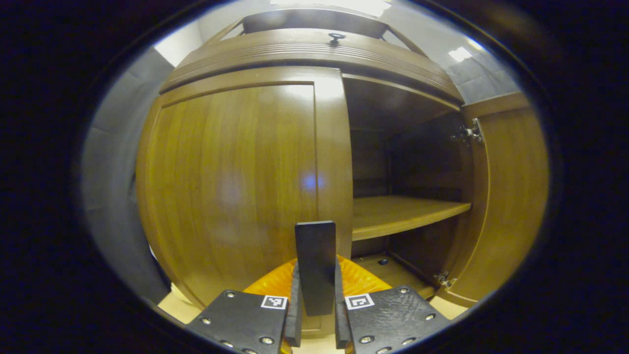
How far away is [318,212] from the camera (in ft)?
0.508

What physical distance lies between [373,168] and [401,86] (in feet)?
1.256

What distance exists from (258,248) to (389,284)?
0.470 meters

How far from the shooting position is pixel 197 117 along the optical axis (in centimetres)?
14.1

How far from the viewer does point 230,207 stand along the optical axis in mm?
146

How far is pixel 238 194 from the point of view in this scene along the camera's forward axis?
0.147 meters

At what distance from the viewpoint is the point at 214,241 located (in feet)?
0.465

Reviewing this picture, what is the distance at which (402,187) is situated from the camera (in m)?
0.492

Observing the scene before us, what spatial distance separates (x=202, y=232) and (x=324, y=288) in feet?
0.484

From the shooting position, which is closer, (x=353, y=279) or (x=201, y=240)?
(x=353, y=279)

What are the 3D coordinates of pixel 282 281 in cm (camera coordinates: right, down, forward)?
(-2.1, 7.8, 8.4)

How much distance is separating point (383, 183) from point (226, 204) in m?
0.542

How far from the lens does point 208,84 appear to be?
0.142m

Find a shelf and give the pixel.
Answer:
(403, 214)

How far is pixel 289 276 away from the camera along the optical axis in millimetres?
92

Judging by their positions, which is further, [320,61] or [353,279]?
[320,61]

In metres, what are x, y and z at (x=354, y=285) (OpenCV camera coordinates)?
(0.025, 0.073, 0.073)
